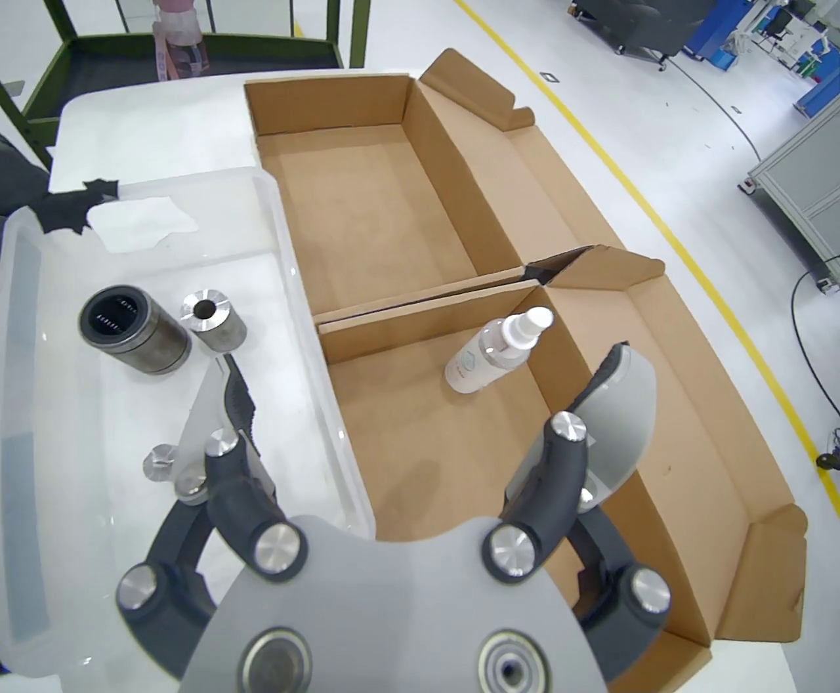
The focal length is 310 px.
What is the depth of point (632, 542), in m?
0.251
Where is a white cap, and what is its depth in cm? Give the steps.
Location: (520, 331)
Edge pixels: (504, 338), (552, 320)
Size in the image = √((552 - 504)² + (338 - 320)²) = 51 px
Actual size ≈ 3.3 cm
Depth = focal length × actual size / size in the image = 310 × 3.3 / 51 = 20.1 cm
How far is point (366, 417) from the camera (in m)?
0.287
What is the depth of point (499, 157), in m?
0.432
